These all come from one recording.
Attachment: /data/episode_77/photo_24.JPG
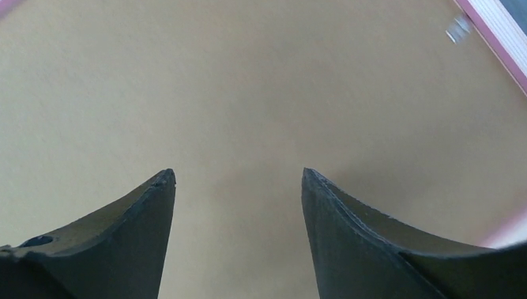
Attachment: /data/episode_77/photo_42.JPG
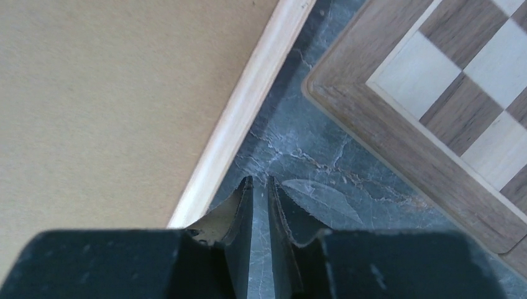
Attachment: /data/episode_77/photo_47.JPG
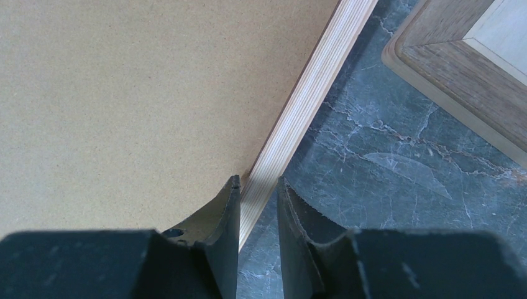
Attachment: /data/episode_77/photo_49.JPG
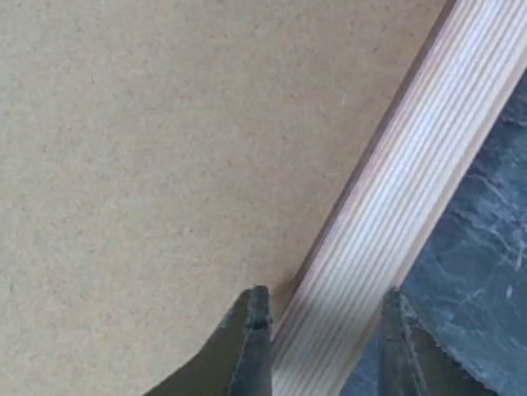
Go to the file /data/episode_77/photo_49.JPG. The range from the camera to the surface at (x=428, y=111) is six inches.
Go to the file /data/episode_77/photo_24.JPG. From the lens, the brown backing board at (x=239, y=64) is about eight inches away.
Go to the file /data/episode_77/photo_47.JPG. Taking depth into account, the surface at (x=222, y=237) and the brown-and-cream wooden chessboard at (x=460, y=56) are five inches apart.
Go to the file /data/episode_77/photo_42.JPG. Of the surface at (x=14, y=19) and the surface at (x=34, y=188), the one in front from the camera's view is the surface at (x=14, y=19).
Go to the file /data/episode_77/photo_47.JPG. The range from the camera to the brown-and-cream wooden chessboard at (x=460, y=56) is five inches.
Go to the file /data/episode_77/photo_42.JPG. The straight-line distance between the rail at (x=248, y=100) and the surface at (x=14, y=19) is five inches.
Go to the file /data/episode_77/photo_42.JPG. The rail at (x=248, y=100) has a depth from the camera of six inches.
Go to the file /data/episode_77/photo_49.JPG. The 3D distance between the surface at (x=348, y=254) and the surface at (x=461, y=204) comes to one inch.
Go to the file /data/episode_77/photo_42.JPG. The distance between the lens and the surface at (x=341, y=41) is five inches.
